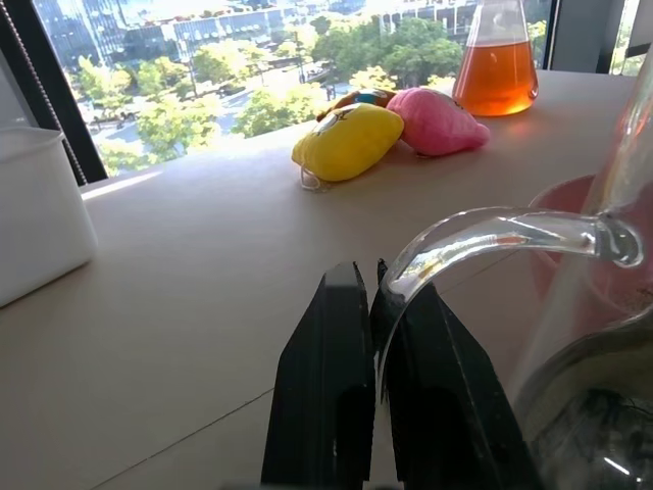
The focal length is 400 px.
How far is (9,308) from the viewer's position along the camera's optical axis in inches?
11.68

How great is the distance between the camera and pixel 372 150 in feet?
1.304

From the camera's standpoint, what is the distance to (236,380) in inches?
8.22

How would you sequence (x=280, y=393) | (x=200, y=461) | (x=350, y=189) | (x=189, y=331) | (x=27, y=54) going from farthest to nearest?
1. (x=27, y=54)
2. (x=350, y=189)
3. (x=189, y=331)
4. (x=200, y=461)
5. (x=280, y=393)

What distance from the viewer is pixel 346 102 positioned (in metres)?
0.462

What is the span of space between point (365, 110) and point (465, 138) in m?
0.109

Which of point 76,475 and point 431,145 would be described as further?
point 431,145

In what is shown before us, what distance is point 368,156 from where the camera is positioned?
15.74 inches

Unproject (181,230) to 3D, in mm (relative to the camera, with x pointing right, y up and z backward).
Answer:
(-136, 14, -371)

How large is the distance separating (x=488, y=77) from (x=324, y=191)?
0.267 metres

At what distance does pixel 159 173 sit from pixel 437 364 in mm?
521

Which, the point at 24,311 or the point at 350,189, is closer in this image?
the point at 24,311

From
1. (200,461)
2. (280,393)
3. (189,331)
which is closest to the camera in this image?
(280,393)

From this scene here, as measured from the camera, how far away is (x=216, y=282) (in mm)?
289

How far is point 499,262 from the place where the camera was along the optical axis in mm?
255

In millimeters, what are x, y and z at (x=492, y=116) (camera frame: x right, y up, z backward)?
(210, 166, -520)

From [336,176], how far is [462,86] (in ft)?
0.793

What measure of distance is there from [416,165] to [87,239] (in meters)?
0.312

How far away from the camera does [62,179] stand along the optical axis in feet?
0.973

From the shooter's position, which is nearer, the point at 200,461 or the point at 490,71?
the point at 200,461

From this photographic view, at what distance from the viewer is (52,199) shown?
294 mm

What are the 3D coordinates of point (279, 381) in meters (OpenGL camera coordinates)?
(-0.008, -0.022, -0.065)

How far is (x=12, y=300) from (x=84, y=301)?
0.202ft
